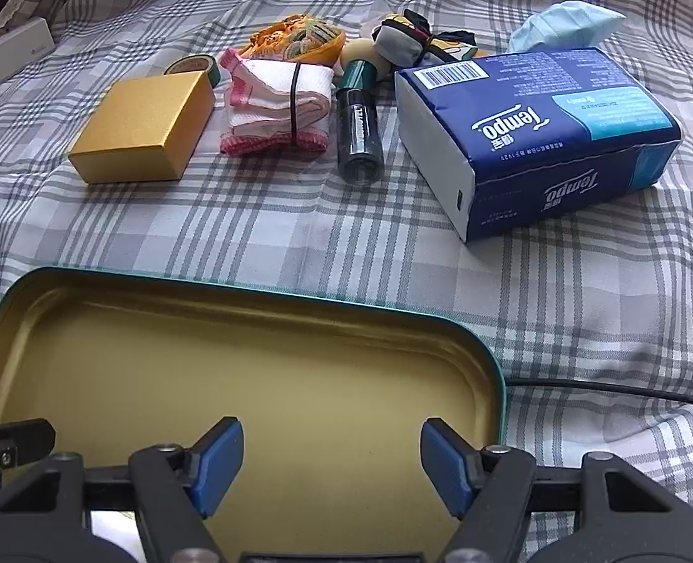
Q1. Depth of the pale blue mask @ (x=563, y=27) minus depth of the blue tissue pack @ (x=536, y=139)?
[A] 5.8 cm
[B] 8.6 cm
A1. [A] 5.8 cm

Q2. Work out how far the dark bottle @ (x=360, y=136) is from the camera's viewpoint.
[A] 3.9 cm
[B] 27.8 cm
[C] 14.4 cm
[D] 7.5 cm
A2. [B] 27.8 cm

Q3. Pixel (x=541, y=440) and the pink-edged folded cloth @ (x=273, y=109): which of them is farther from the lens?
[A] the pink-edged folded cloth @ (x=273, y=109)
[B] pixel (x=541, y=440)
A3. [A] the pink-edged folded cloth @ (x=273, y=109)

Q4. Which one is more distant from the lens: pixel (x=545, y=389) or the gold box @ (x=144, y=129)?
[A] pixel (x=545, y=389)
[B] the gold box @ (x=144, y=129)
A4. [B] the gold box @ (x=144, y=129)

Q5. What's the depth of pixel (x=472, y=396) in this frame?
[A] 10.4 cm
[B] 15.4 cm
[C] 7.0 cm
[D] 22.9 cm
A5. [D] 22.9 cm

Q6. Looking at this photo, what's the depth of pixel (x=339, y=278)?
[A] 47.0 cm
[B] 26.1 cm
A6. [B] 26.1 cm

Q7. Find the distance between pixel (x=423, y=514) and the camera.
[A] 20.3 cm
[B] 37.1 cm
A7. [A] 20.3 cm

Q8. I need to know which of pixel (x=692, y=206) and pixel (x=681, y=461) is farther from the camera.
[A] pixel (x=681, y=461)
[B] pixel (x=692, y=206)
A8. [B] pixel (x=692, y=206)

